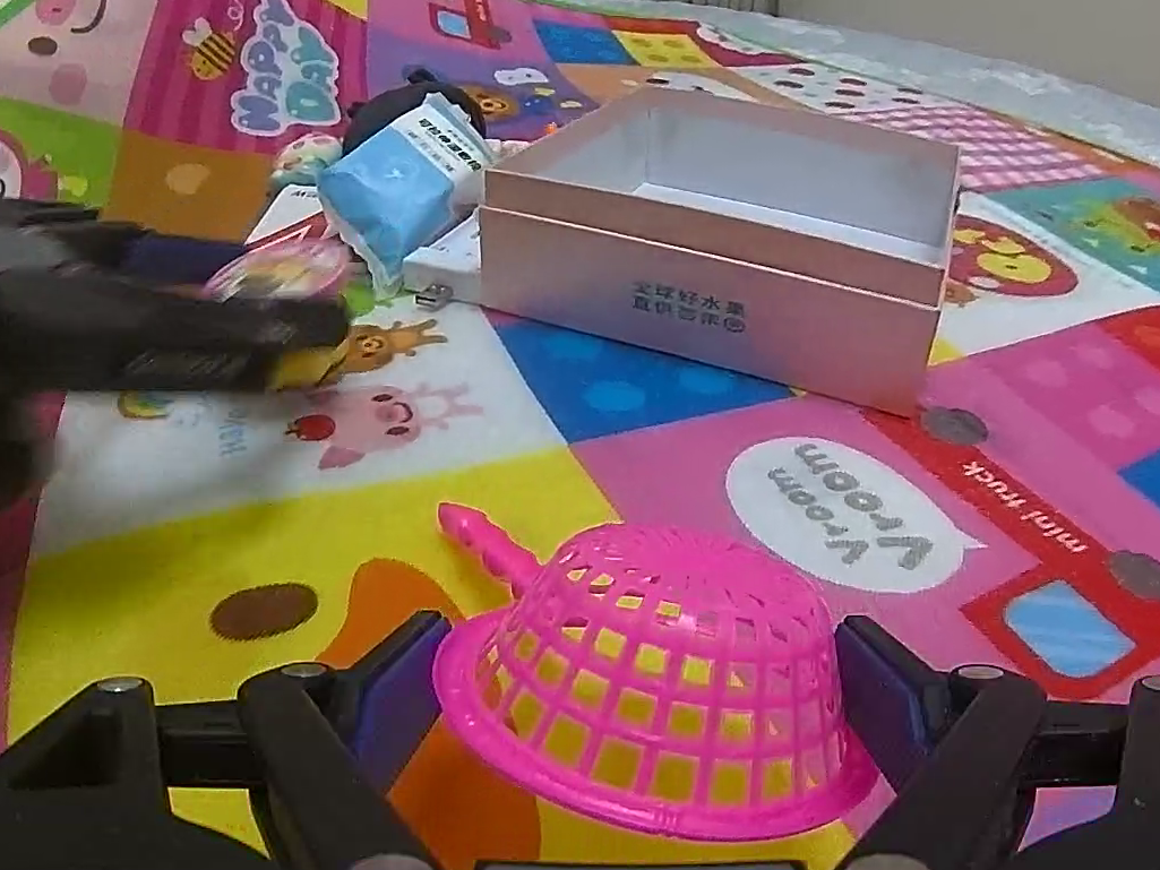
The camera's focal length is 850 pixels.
Which image half, right or left, should the arm drop a lid in so it shares a side with the blue packet at (391,196)? left
Suppose another picture is butted against this photo's right edge. Is the blue packet at (391,196) nearer that shared border than the opposite edge? no
